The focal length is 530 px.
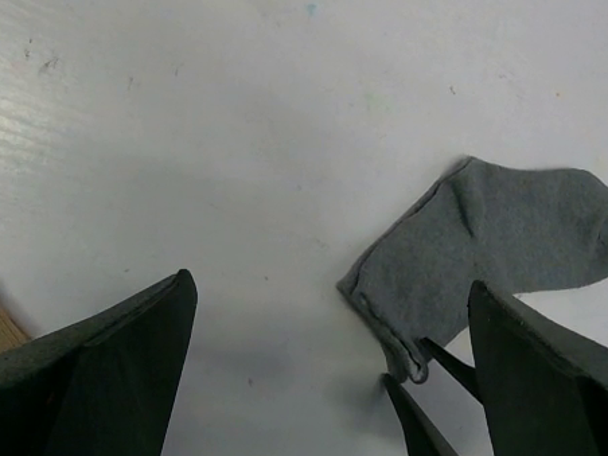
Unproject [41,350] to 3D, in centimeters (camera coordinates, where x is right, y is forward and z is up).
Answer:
(-4.5, 9.4, -2.1)

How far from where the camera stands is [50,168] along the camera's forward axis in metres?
0.218

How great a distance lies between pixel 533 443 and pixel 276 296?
0.596ft

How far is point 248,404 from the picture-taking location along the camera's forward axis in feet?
0.852

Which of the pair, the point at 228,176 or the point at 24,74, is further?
the point at 228,176

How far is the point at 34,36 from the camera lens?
21.5cm

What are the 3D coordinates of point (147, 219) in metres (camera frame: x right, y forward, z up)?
(-0.068, 0.236, 0.003)

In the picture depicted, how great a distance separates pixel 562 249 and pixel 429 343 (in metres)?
0.145

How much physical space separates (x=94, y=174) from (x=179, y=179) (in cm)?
3.5

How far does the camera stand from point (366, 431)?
29.4 cm

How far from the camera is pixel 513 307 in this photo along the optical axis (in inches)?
4.51

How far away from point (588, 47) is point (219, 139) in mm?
309

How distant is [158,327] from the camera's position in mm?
125

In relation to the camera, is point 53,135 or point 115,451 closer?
point 115,451

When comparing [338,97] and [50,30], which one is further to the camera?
[338,97]

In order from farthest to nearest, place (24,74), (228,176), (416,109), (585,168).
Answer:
(585,168) → (416,109) → (228,176) → (24,74)

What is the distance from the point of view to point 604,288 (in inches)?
15.86

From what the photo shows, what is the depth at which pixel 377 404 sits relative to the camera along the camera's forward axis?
0.297 metres

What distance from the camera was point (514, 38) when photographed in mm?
346

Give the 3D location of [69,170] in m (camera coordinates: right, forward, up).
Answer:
(-0.094, 0.221, 0.023)

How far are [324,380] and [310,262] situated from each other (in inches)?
2.49

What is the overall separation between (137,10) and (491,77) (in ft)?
0.724

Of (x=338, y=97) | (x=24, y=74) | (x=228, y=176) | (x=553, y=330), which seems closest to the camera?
(x=553, y=330)
